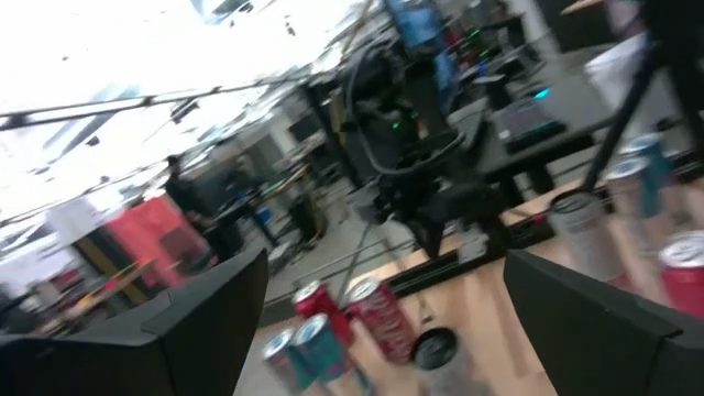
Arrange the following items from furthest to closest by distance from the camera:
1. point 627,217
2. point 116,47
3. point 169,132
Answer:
point 169,132, point 116,47, point 627,217

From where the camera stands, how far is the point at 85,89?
3.490m

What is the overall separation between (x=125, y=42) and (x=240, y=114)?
1673mm

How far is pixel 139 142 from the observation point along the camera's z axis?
15.009ft

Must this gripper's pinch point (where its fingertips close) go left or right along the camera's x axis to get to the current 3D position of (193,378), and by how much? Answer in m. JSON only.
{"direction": "left", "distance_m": 0.041}

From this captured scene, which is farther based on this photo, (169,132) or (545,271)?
(169,132)

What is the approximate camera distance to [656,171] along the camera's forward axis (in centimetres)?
47.8

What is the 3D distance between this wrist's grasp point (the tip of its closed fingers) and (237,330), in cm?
4.7

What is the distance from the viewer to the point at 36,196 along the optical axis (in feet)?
12.795

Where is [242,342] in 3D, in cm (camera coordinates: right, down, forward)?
(-2.8, 3.5, 8.8)

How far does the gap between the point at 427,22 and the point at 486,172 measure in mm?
556

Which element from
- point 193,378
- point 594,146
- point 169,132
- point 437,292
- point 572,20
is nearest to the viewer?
point 193,378

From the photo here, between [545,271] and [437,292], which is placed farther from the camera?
[437,292]

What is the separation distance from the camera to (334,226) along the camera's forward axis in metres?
4.800

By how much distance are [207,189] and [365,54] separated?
4212 mm

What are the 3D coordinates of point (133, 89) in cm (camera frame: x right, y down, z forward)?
(-238.4, -120.3, 380.1)

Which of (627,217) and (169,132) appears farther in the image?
(169,132)

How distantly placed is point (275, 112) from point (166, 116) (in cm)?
143.6

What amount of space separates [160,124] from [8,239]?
201.4 centimetres

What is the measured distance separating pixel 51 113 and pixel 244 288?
3619mm

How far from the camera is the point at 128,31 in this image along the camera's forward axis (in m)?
3.585

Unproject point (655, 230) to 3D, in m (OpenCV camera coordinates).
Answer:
(0.408, 0.039, 0.479)

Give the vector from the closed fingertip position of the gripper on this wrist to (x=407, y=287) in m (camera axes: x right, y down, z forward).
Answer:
(0.102, 0.165, 0.650)

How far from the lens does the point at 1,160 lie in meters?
3.842

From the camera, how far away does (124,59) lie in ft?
12.039

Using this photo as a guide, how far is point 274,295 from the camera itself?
373.5 centimetres

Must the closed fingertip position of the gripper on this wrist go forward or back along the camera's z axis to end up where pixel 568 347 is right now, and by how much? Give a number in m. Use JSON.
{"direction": "back", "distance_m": 0.030}
